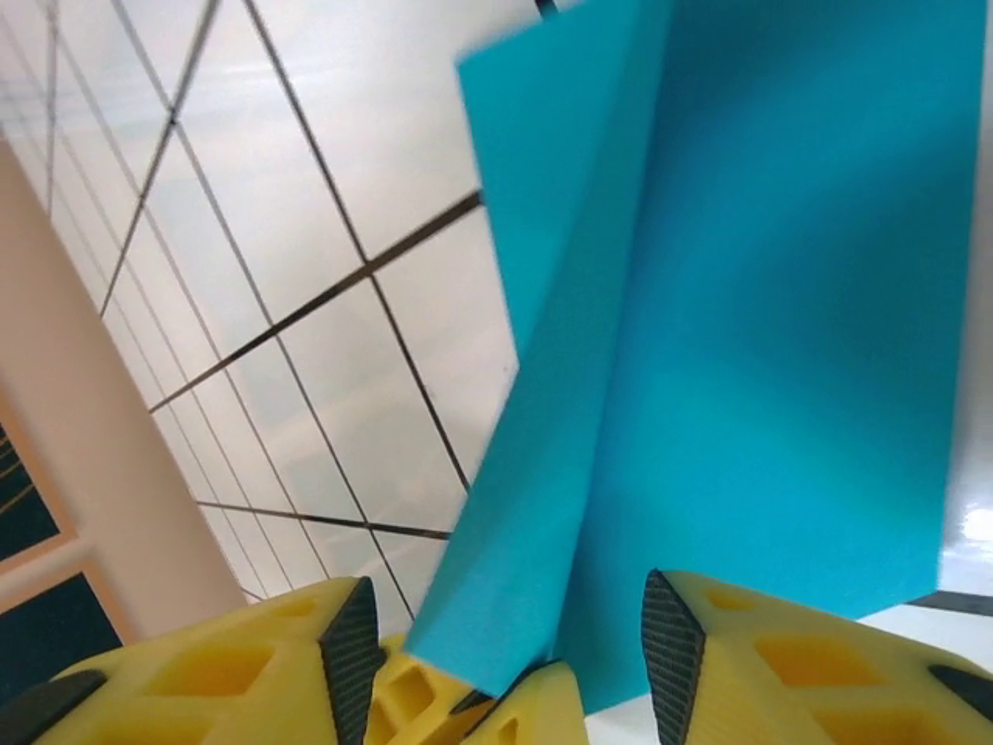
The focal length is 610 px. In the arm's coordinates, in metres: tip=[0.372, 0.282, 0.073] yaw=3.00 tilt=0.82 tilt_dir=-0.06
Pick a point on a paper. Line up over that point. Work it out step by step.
Paper: at (776, 311)
Going straight down, the gripper lands at: (706, 449)
Offset right in the picture ≈ 0.008 m
Offset up in the picture ≈ 0.033 m
Picture right, in the arm's axes = (cos(yaw), sin(yaw)) = (cos(3.00), sin(3.00)) = (-0.990, 0.141)
Picture up, in the arm's axes = (-sin(yaw), cos(yaw)) = (-0.141, -0.990)
Move = offset right × picture right + offset up × picture up = 0.008 × (-0.990, 0.141) + 0.033 × (-0.141, -0.990) = (-0.013, -0.032) m
New position = tip + move = (0.372, 0.282) + (-0.013, -0.032) = (0.359, 0.250) m
Distance to move = √((-0.013)² + (-0.032)²) = 0.035 m
Lined up to begin with (within 0.02 m)? 0.035 ≥ 0.02, so no
